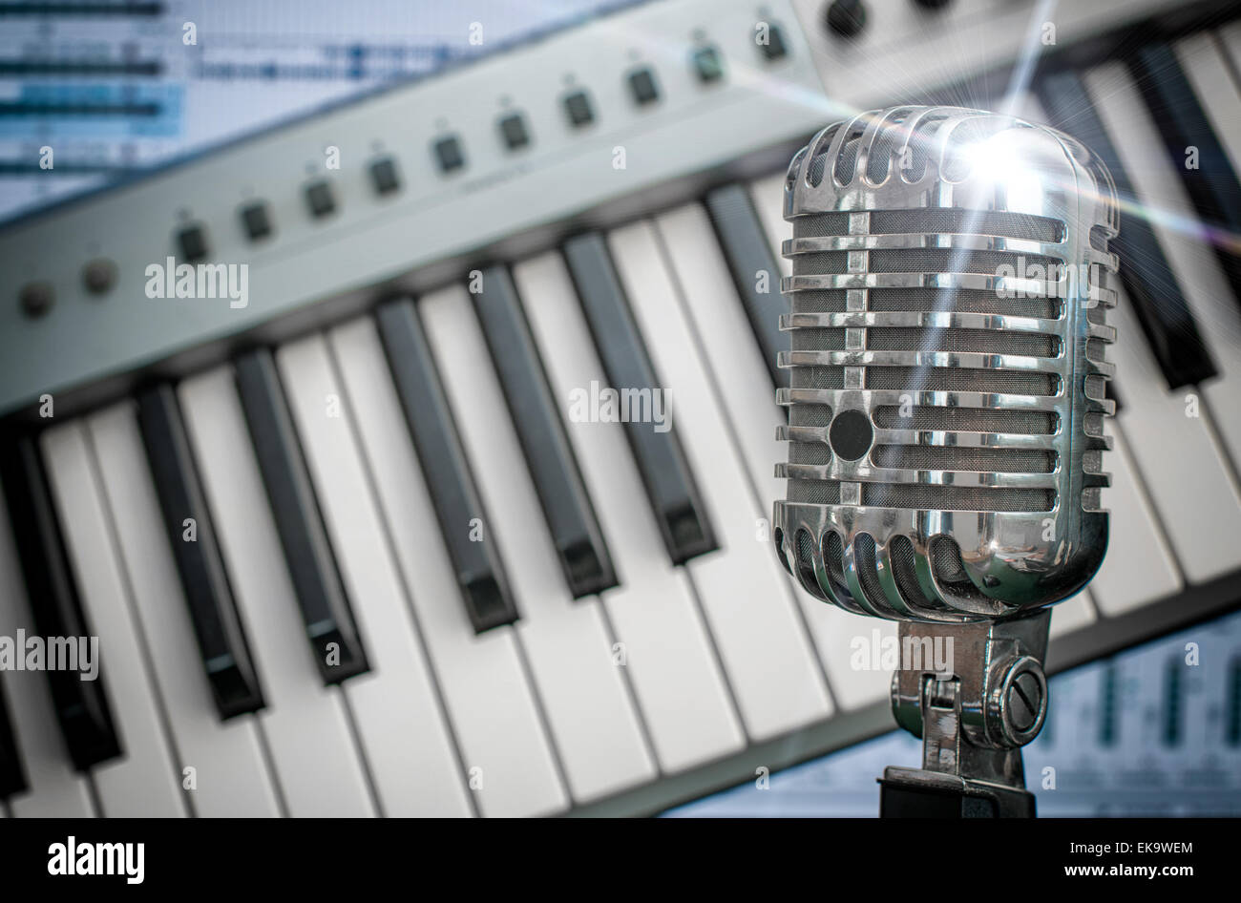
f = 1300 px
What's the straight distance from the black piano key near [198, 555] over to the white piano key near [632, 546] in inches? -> Approx. 4.6 inches
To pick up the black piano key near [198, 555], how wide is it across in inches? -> Approx. 0.5 inches
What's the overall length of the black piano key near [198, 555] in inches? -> Approx. 3.6 inches
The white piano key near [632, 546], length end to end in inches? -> Approx. 5.6 inches
